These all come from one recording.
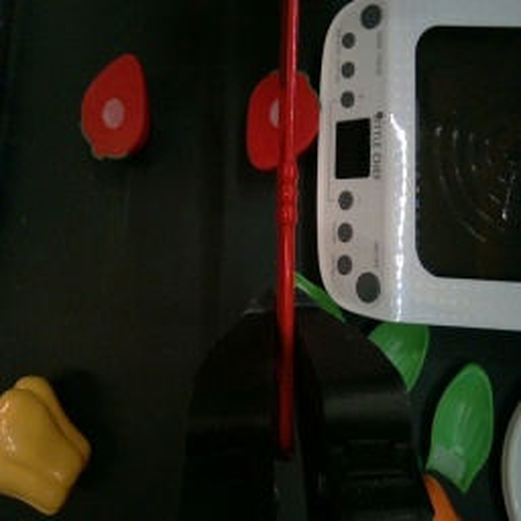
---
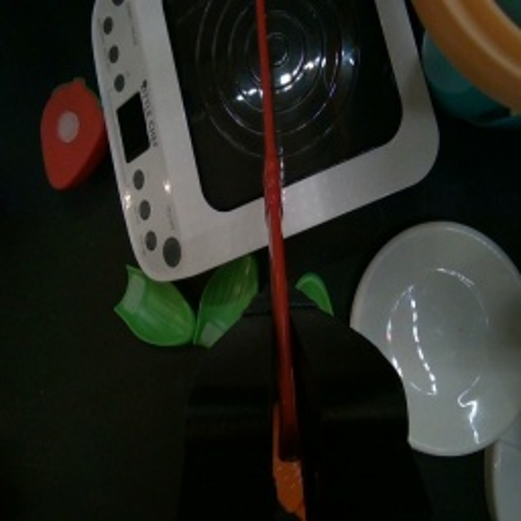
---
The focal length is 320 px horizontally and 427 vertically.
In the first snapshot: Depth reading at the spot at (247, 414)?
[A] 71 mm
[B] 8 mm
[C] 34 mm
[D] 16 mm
A
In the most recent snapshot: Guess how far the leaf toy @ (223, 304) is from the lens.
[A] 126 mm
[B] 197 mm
B
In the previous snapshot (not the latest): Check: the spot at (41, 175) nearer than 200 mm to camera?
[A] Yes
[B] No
B
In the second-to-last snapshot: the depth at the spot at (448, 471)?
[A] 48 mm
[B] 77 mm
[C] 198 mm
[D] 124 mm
C
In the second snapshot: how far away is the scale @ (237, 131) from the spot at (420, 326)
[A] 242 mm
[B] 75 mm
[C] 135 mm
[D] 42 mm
C
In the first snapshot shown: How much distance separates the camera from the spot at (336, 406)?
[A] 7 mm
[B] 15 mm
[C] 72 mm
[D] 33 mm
C
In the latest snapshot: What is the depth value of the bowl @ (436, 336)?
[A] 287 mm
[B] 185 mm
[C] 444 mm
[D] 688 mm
B
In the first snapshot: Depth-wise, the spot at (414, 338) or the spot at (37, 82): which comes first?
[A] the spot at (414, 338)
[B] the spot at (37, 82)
A
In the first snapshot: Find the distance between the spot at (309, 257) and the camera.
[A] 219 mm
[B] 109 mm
A
